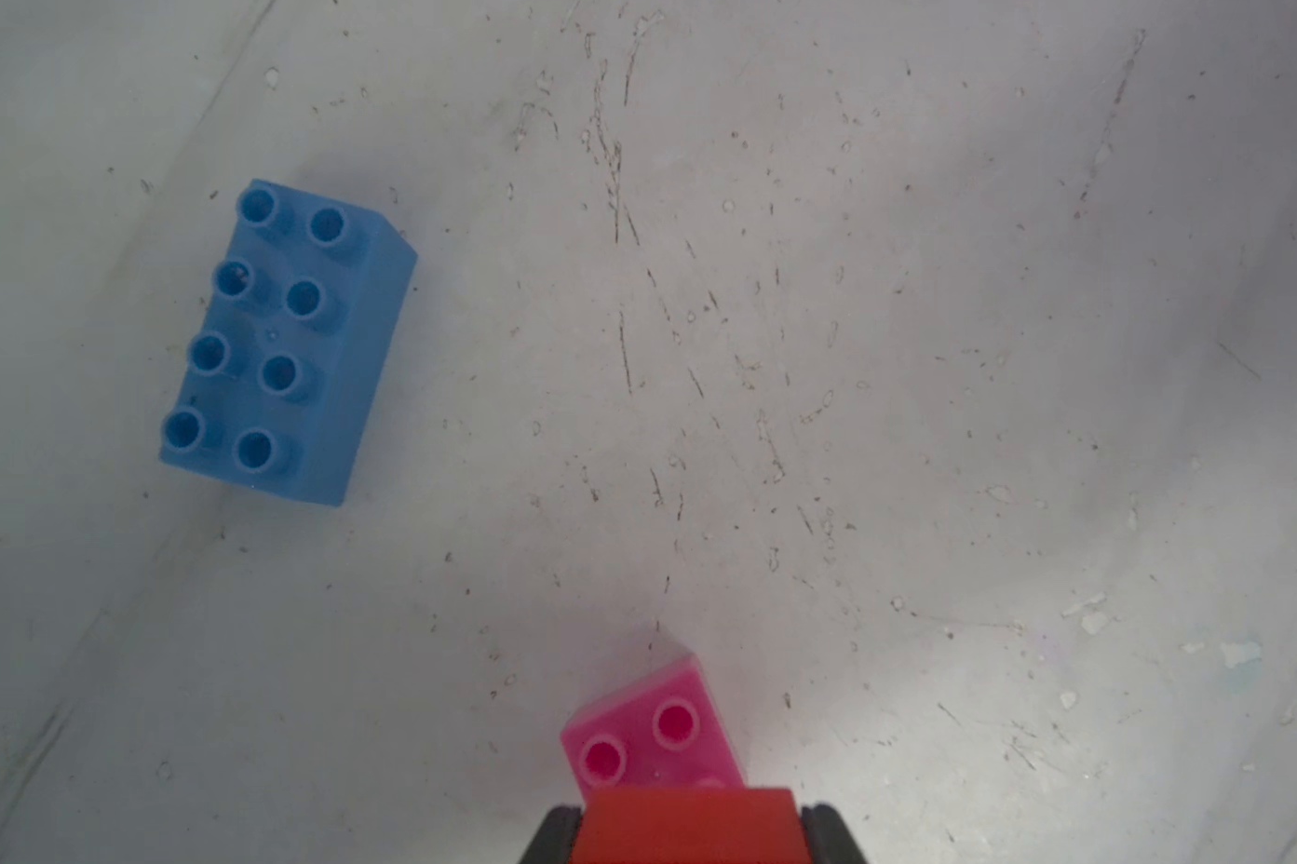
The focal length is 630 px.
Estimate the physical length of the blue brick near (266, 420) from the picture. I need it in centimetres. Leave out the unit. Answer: 6.1
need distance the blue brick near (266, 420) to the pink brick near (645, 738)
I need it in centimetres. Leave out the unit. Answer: 10.4
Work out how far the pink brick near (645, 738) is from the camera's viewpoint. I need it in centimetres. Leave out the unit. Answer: 13.3
